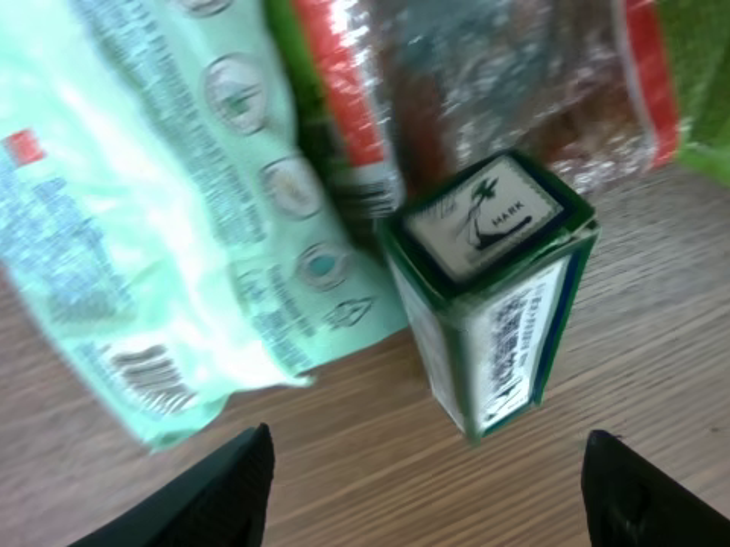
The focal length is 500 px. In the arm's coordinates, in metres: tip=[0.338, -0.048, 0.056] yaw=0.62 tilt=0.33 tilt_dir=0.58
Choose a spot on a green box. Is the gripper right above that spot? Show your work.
Green box: pixel (487, 245)
Where the gripper would land: (380, 349)
Error right in the image: about 0.013 m
Error up in the image: about 0.040 m
Image right, in the arm's axes = (cos(yaw), sin(yaw)) = (cos(0.62), sin(0.62)) = (0.814, 0.581)
Image up, in the arm's axes = (-sin(yaw), cos(yaw)) = (-0.581, 0.814)
Move = error right * image right + error up * image up = 0.013 * (0.814, 0.581) + 0.040 * (-0.581, 0.814) = (-0.013, 0.040) m
New position = tip + move = (0.338, -0.048) + (-0.013, 0.040) = (0.325, -0.008) m
Distance to move = sqrt((-0.013)^2 + 0.040^2) = 0.042 m
Lined up (within 0.02 m)? 0.042 >= 0.02, so no
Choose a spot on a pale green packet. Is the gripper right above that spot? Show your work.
Pale green packet: pixel (75, 202)
Where the gripper would land: (380, 349)
Error right in the image: about -0.058 m
Error up in the image: about 0.045 m
Image right, in the arm's axes = (cos(yaw), sin(yaw)) = (cos(0.62), sin(0.62)) = (0.814, 0.581)
Image up, in the arm's axes = (-sin(yaw), cos(yaw)) = (-0.581, 0.814)
Move = error right * image right + error up * image up = -0.058 * (0.814, 0.581) + 0.045 * (-0.581, 0.814) = (-0.073, 0.003) m
New position = tip + move = (0.338, -0.048) + (-0.073, 0.003) = (0.265, -0.045) m
Distance to move = sqrt((-0.073)^2 + 0.003^2) = 0.073 m
Lined up (within 0.02 m)? 0.073 >= 0.02, so no
